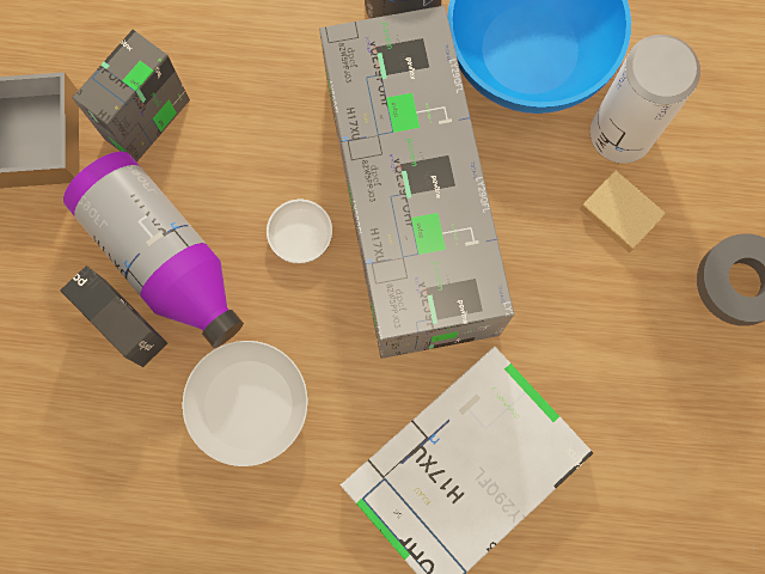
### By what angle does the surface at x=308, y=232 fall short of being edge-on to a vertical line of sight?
approx. 90 degrees

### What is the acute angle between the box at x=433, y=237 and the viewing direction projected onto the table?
approx. 10 degrees

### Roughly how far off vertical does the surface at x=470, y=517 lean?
approx. 90 degrees

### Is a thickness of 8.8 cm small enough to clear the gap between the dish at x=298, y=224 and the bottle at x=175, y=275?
nope

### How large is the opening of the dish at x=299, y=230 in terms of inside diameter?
approx. 5.0 cm

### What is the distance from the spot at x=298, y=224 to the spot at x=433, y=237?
approx. 14.6 cm

